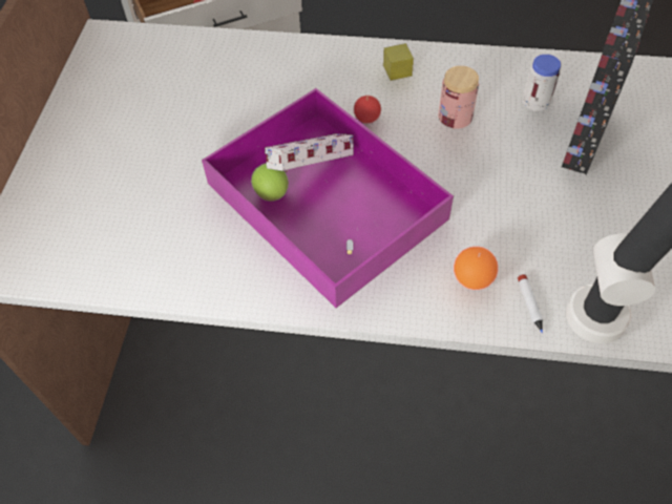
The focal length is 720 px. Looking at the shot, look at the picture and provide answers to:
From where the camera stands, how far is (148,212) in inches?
56.65

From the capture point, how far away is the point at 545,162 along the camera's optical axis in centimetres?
149.0

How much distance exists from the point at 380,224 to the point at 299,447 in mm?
882

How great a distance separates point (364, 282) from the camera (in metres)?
1.320

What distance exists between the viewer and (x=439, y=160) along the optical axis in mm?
1500

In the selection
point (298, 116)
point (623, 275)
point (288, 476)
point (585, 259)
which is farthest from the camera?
point (288, 476)

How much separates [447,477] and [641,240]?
1.116 meters

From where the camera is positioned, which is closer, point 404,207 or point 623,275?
point 623,275

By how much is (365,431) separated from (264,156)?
0.917 metres

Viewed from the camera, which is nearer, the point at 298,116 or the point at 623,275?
the point at 623,275

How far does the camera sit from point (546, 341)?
125.8cm

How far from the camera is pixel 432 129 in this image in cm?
154.9

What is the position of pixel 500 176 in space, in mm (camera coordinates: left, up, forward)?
(-338, 154, 1471)

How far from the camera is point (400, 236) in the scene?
1300 mm

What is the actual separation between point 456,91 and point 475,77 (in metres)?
0.051

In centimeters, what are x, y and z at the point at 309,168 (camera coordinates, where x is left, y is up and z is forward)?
(5.6, 17.4, 149.1)

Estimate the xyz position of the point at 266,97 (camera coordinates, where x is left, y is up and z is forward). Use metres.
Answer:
(0.158, 0.350, 1.617)

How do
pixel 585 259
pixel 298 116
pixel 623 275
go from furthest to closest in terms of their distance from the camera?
1. pixel 298 116
2. pixel 585 259
3. pixel 623 275

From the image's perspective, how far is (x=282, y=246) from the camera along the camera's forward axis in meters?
1.333

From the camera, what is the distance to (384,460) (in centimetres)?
199.1

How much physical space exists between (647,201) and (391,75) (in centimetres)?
61.1

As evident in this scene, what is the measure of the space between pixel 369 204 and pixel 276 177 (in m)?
0.193
